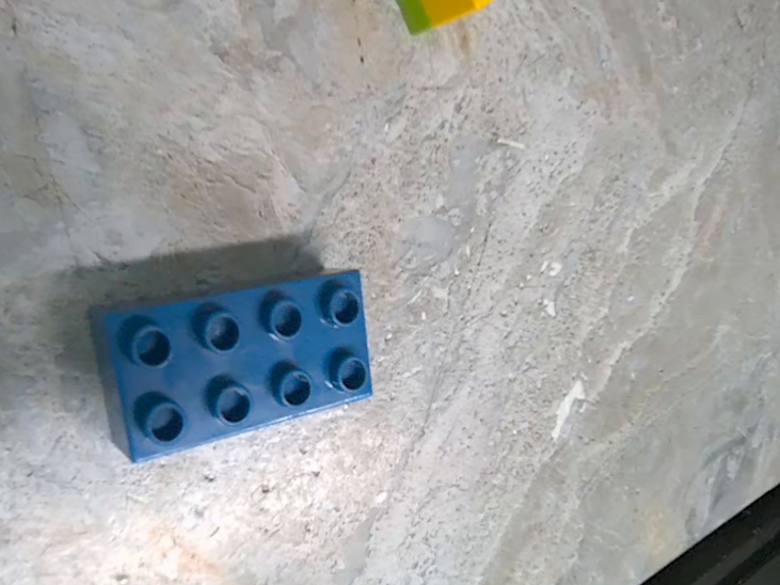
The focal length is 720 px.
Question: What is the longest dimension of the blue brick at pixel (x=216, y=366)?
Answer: approx. 2.5 inches

